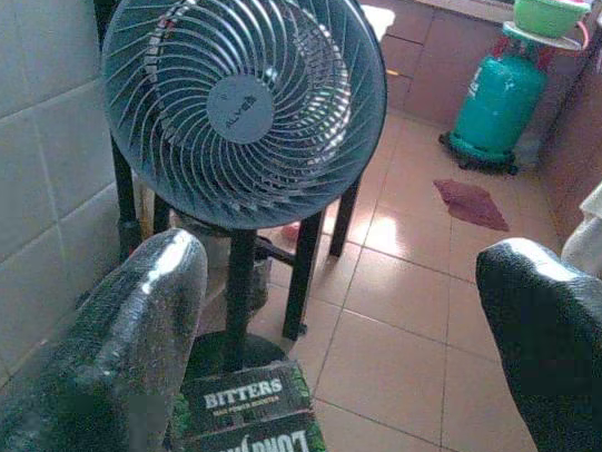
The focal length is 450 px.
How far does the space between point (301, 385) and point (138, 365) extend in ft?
2.410

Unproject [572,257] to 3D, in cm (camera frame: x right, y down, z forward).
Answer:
(72.7, 8.4, 118.7)

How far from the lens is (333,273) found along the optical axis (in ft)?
3.912

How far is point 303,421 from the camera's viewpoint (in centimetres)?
71.9

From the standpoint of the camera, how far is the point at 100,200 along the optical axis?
35.34 inches

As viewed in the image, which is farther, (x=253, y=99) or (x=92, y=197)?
(x=92, y=197)

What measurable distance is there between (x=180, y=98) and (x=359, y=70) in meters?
0.158

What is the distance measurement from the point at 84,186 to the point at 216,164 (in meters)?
0.528

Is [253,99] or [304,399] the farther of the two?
[304,399]

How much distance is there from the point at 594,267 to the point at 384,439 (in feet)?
2.418

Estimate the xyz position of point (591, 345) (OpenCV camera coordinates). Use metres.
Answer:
(0.042, 0.017, 0.064)

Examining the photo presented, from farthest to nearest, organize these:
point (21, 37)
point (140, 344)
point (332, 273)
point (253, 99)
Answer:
1. point (332, 273)
2. point (21, 37)
3. point (253, 99)
4. point (140, 344)

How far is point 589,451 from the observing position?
0.065 metres

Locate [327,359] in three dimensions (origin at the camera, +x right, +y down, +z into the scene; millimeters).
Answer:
(59, 289, 978)

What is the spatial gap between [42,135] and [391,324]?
0.820 m

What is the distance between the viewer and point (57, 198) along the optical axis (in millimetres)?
791

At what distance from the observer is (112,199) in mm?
932

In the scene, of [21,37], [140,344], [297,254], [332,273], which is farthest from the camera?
[332,273]

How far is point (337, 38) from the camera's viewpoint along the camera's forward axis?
375mm

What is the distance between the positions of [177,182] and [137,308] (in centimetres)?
38.2

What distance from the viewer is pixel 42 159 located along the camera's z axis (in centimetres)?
73.5

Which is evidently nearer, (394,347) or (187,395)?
(187,395)

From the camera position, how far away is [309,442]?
703 millimetres
